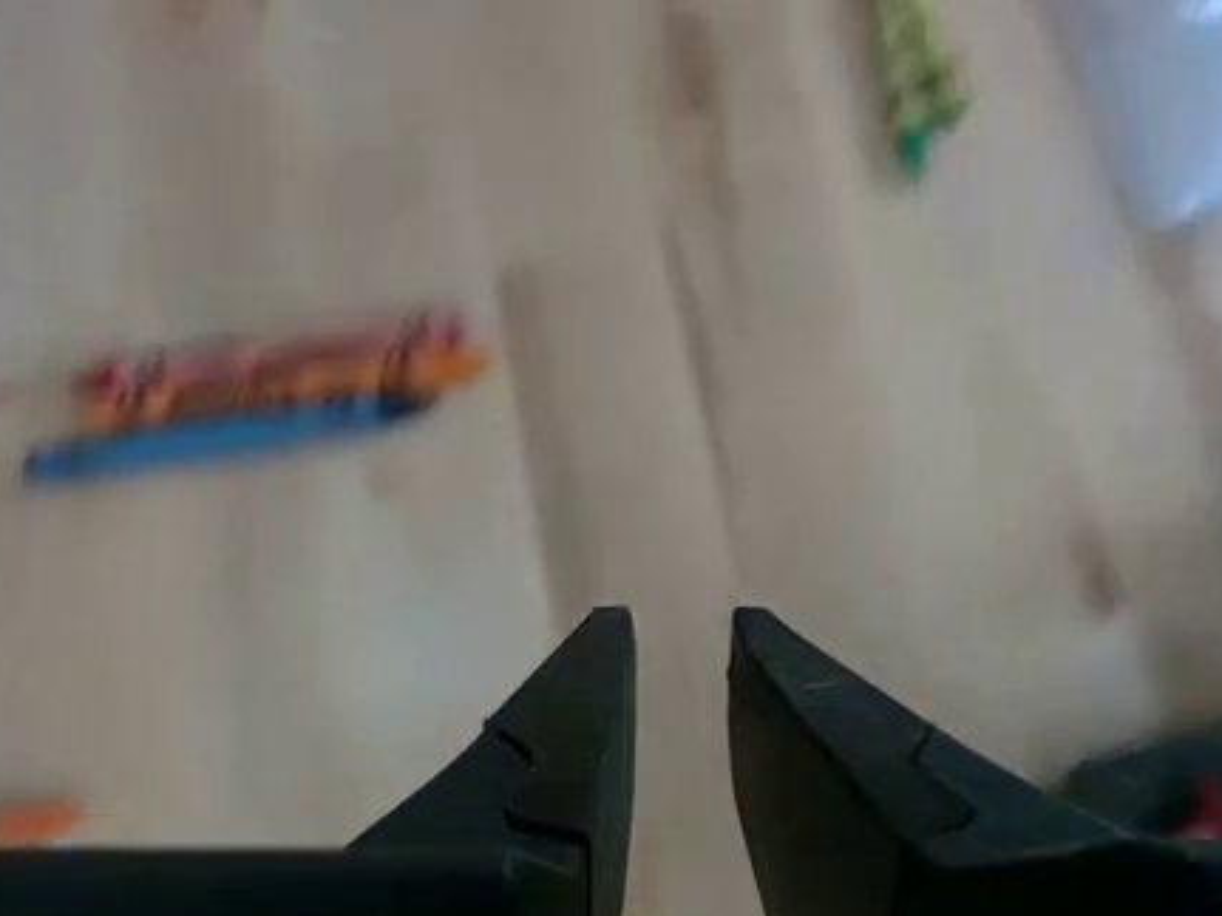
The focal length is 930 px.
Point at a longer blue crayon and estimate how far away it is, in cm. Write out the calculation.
Position in the image: (69, 463)
Opposite edges: (23, 469), (427, 410)
Size in the image = √((427 - 23)² + (469 - 410)²) = 408 px
Real size ≈ 9.1 cm
Distance from the camera = focal length · real size / size in the image = 930 · 9.1 / 408 = 20.7 cm
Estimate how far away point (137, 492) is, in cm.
21.1
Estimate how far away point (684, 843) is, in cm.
20.1
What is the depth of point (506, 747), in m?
0.071
